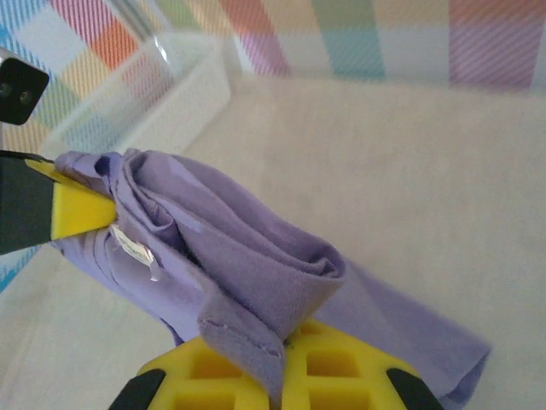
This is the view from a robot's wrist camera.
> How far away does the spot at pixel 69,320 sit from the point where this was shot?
around 492 mm
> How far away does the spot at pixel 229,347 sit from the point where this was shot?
around 66 mm
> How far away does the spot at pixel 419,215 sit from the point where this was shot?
around 353 mm
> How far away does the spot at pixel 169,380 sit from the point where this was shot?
around 61 mm
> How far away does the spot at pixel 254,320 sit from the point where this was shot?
around 75 mm
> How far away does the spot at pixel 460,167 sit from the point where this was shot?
around 362 mm
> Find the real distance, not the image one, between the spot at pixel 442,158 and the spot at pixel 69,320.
around 553 mm
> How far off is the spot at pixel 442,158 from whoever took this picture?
around 378 mm
